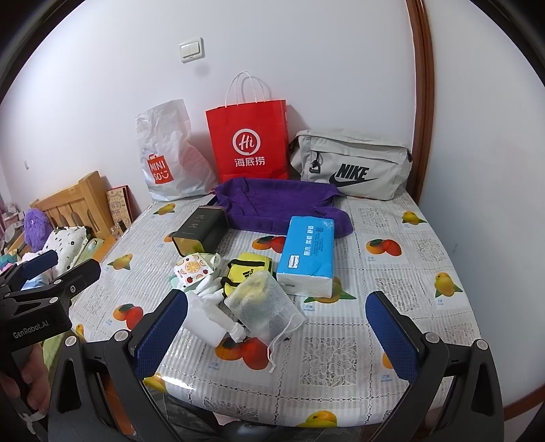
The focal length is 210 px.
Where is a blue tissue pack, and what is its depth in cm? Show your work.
Location: (305, 267)
Edge pixels: (281, 254), (332, 258)
Size in pixels = sqrt((332 - 281)^2 + (258 - 254)^2) = 51 px
Real size ≈ 8.4 cm
Depth = focal length * real size / size in pixels = 210 * 8.4 / 51 = 34.6 cm
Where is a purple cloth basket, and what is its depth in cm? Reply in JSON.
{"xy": [258, 204], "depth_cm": 58.3}
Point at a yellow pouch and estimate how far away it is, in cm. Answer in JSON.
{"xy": [248, 263], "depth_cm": 36.6}
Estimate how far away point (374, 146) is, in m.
0.518
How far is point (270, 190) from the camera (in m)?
0.633
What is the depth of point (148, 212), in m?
0.612
